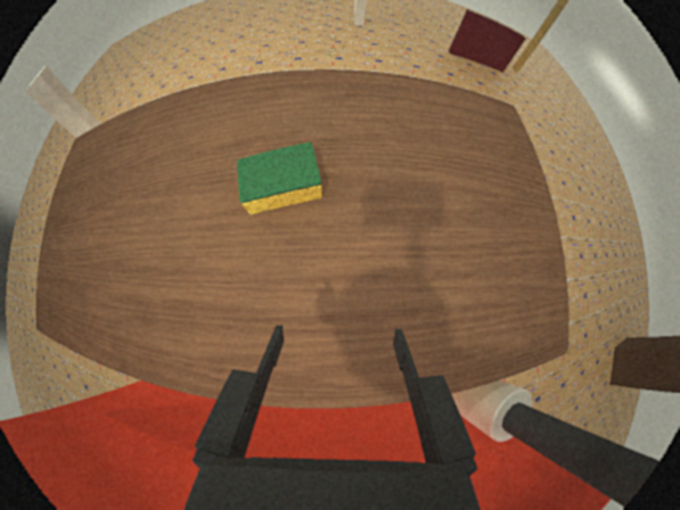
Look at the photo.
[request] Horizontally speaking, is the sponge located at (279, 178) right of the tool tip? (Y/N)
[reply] N
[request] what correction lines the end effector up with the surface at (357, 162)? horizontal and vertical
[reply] Right by 2.3 cm, up by 11.2 cm
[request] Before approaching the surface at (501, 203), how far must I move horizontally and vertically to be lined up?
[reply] Right by 25.5 cm, up by 6.8 cm
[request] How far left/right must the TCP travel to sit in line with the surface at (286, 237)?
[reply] Left by 6.7 cm
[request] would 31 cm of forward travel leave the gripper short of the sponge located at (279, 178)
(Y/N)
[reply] N
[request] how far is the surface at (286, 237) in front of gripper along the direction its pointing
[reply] 16.2 cm
